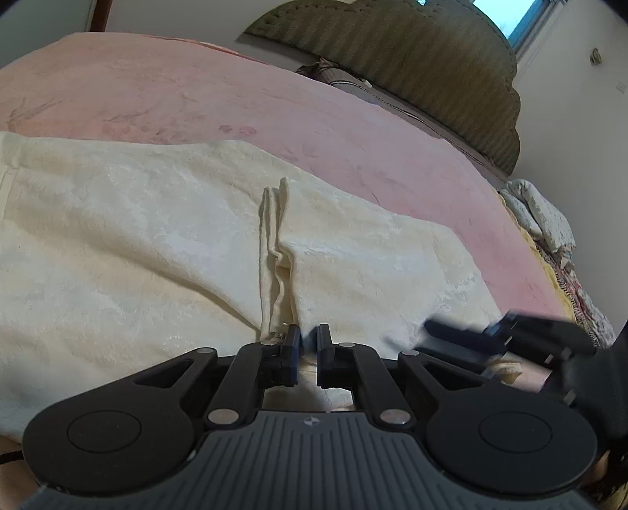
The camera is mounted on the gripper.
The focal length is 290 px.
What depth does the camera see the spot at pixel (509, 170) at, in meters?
1.813 m
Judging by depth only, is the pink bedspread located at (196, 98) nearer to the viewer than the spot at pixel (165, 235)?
No
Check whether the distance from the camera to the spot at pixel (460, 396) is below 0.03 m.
No
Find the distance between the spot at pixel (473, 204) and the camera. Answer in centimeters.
54.1 cm
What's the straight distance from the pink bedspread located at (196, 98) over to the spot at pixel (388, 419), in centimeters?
37.8 cm
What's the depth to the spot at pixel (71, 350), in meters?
0.101 m
